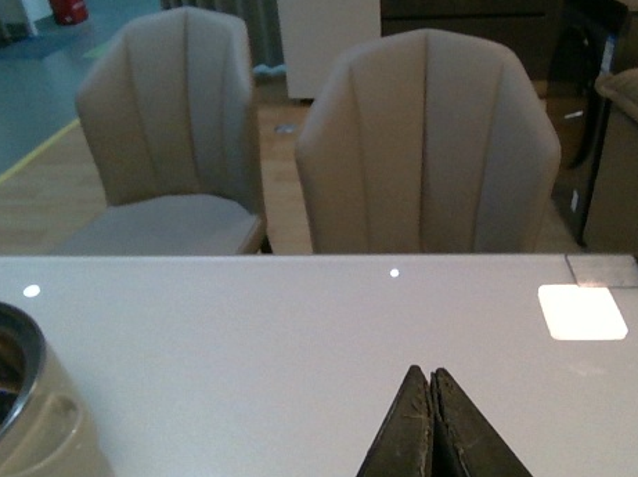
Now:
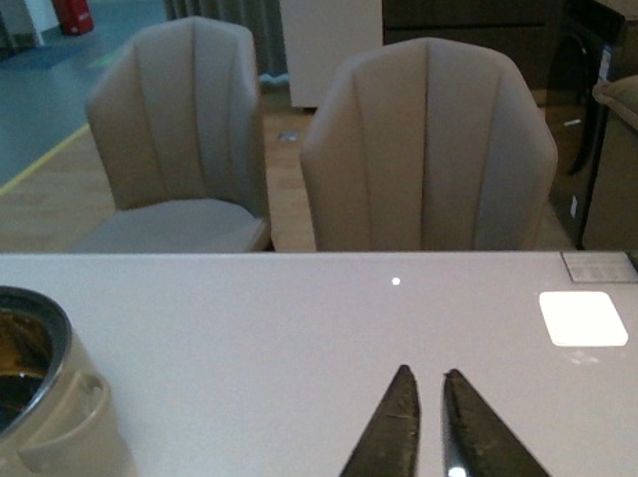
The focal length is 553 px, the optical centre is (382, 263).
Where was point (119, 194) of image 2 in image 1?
[110, 189]
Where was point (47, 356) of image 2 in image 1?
[21, 373]
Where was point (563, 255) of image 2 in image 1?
[568, 257]
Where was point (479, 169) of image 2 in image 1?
[480, 165]
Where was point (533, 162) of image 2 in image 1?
[535, 158]
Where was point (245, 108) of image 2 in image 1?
[239, 101]
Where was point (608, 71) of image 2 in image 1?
[610, 63]
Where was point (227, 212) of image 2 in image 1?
[222, 207]
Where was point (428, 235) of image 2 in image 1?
[427, 233]
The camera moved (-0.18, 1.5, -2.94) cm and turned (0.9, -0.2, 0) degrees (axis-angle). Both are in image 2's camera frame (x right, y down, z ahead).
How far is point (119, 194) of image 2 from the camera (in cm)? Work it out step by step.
Match in image 1: (110, 189)
Lens distortion: small
Without the rotation = (110, 189) rotated by (-0.9, 0.2, 0) degrees = (113, 198)
Shift in x = 113 - 119 = -6 px, too small to triangulate
Estimated depth ≈ 148.4 cm
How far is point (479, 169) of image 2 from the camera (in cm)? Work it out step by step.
Match in image 1: (480, 165)
Lens distortion: small
Without the rotation = (480, 165) rotated by (-0.9, 0.2, 0) degrees = (482, 174)
Shift in y = 174 - 169 = 5 px, too small to triangulate
Estimated depth ≈ 106.5 cm
